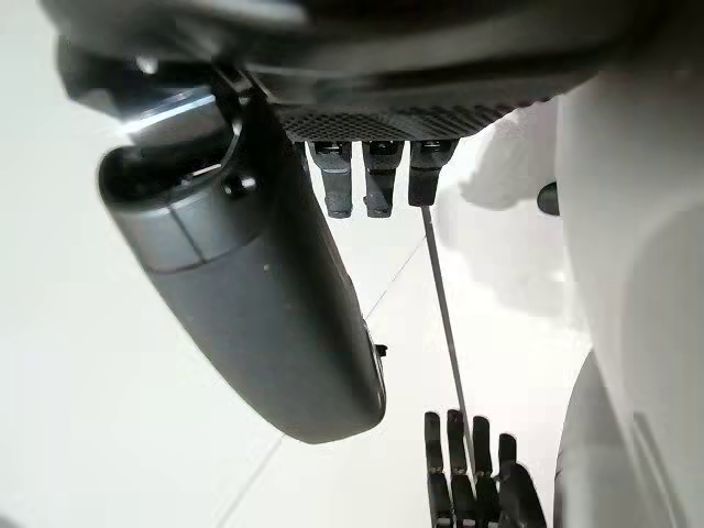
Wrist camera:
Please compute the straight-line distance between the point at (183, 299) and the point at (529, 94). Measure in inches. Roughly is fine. 3 inches
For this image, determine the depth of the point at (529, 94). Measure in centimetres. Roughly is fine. 7 centimetres
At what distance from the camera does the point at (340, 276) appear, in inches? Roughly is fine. 3 inches
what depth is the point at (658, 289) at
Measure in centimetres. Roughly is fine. 10 centimetres
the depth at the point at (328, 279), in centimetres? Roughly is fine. 7 centimetres
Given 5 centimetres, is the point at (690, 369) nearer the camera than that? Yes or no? no
